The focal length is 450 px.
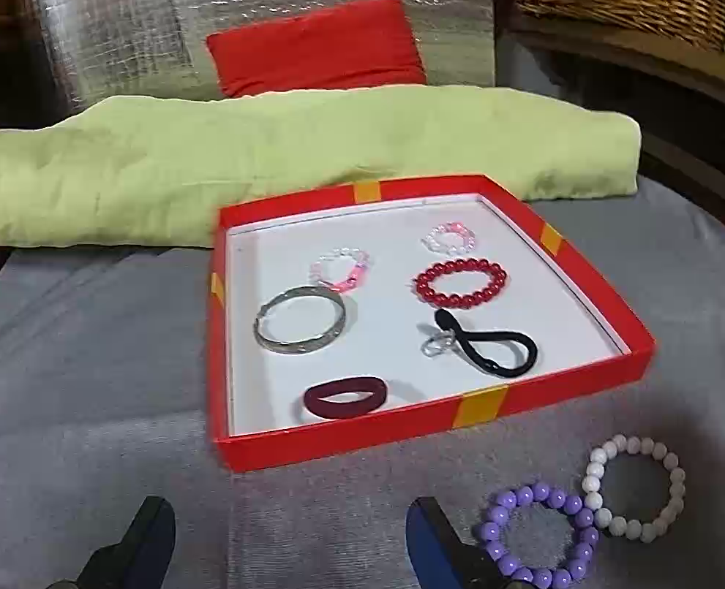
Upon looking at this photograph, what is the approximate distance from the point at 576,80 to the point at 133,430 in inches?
47.04

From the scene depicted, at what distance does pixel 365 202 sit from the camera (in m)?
0.429

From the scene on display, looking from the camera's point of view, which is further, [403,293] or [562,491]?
[403,293]

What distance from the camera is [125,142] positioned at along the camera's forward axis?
16.98 inches

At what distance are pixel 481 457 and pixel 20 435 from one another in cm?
28.8

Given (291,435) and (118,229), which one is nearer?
(291,435)

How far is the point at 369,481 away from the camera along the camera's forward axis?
0.667 ft

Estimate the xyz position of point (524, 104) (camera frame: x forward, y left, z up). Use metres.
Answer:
(0.503, -0.207, 0.244)

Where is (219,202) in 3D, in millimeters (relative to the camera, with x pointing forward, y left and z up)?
(392, 126, 88)

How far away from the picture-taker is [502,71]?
0.985 m

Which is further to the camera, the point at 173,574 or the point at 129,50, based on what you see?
the point at 129,50

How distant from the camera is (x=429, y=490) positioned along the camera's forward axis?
0.649 feet

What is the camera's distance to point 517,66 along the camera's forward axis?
3.219ft

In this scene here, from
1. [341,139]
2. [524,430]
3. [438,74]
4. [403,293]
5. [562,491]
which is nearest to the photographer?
[562,491]

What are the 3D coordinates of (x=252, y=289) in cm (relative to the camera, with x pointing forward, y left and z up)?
(33.7, 8.4, 0.5)

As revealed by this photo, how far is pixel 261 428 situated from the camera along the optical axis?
23.1 cm

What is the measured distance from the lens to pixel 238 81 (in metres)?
0.822

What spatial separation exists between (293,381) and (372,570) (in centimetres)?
12.3

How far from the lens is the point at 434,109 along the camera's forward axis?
50.6 centimetres

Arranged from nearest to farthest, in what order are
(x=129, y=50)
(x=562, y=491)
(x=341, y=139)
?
1. (x=562, y=491)
2. (x=341, y=139)
3. (x=129, y=50)

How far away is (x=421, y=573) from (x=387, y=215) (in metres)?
0.352

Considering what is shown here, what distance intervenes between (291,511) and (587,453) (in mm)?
159

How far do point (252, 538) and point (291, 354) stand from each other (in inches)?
4.85
